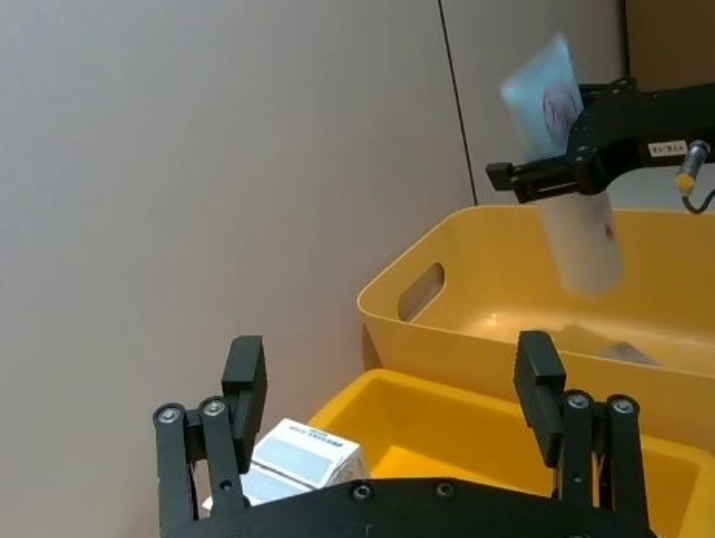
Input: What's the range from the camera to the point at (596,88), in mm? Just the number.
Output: 394
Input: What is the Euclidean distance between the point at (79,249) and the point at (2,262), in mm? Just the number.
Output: 38
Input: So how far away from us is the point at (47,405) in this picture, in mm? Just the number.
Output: 321
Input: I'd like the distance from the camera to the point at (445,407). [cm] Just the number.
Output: 43.2
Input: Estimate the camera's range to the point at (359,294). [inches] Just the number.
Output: 19.7
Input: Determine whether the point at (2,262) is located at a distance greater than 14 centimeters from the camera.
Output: yes
